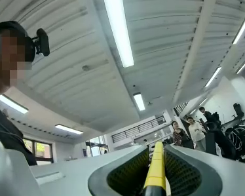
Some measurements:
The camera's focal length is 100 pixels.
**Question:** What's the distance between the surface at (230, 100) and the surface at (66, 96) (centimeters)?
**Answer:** 714.4

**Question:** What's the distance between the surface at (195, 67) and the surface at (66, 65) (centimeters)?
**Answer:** 357.7

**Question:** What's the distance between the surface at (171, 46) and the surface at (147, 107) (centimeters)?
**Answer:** 306.2

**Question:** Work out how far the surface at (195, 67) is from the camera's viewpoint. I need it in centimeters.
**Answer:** 260.7

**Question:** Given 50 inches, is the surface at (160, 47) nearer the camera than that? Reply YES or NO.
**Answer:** NO

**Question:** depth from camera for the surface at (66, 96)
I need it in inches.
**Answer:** 99.0

